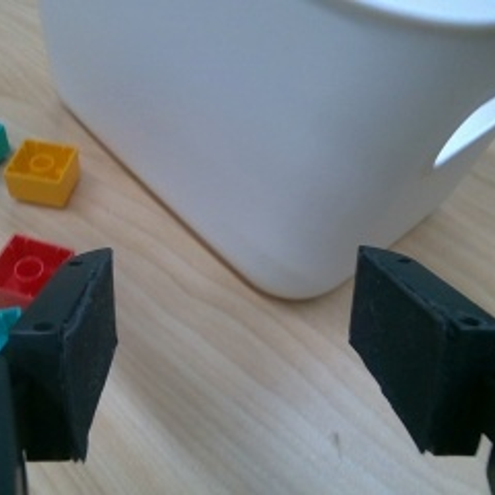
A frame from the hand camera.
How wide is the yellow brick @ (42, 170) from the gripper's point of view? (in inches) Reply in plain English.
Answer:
The real-world width of the yellow brick @ (42, 170) is close to 1.5 inches.
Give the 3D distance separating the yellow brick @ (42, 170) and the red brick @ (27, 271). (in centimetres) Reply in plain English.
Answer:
The segment joining the yellow brick @ (42, 170) and the red brick @ (27, 271) has a length of 7.2 centimetres.
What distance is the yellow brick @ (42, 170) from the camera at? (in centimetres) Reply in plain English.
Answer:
The camera sees the yellow brick @ (42, 170) at a depth of 25.4 centimetres.
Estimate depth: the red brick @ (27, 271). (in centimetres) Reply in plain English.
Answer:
The red brick @ (27, 271) appears at a camera distance of 20.9 centimetres.
